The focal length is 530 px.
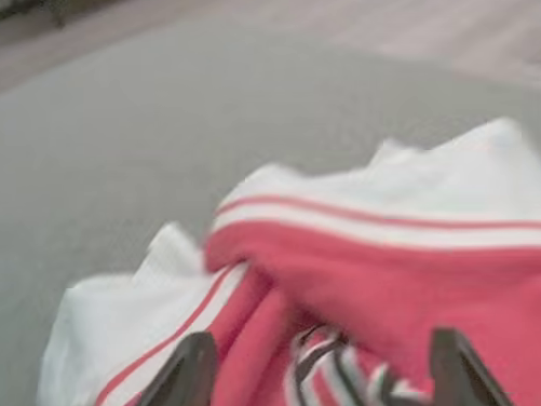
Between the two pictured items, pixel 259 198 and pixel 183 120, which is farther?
pixel 183 120

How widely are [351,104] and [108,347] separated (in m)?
0.231

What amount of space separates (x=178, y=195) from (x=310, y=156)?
0.077 m

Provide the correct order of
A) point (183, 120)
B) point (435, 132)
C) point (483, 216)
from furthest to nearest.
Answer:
point (183, 120)
point (435, 132)
point (483, 216)

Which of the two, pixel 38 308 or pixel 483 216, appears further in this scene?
pixel 38 308

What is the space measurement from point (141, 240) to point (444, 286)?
16.8cm

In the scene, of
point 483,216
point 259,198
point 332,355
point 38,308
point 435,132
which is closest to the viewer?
point 332,355

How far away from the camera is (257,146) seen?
333mm

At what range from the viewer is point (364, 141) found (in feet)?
1.023

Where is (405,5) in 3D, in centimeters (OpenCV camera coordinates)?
(36.9, -52.6, 153.7)

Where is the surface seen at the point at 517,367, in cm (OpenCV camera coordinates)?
(7.3, 4.8, 14.6)

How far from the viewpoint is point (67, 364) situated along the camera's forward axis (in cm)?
19.4

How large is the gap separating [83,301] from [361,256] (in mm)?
107

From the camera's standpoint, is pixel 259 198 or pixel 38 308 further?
pixel 38 308

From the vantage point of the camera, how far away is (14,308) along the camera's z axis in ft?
0.864

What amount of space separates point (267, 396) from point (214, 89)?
0.290 m

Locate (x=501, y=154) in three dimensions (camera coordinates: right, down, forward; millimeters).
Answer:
(90, -19, 208)

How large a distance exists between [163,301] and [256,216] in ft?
0.156

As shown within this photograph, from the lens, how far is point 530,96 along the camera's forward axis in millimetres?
335

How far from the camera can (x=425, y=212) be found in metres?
0.186

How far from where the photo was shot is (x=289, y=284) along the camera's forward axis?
17.6cm

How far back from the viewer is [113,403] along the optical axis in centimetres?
16.0

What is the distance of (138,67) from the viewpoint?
472mm
